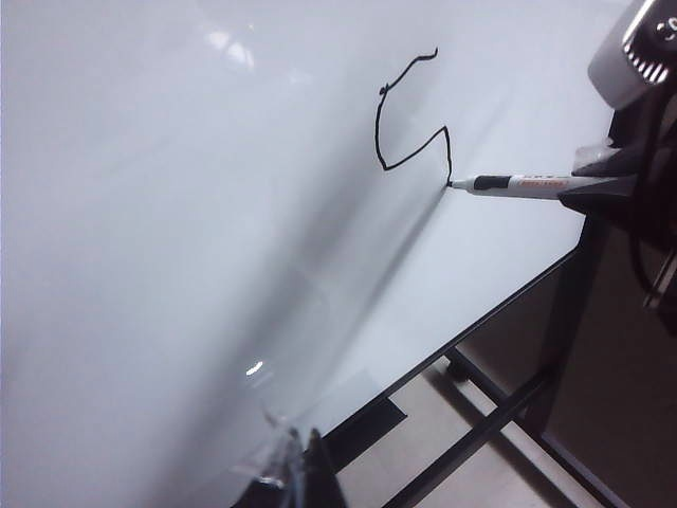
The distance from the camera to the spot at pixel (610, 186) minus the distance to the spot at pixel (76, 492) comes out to -55mm.
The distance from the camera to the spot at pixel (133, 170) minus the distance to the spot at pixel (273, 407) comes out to -177mm.
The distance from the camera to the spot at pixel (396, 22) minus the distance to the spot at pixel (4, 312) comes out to 43mm.
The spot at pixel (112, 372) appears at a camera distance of 281mm.
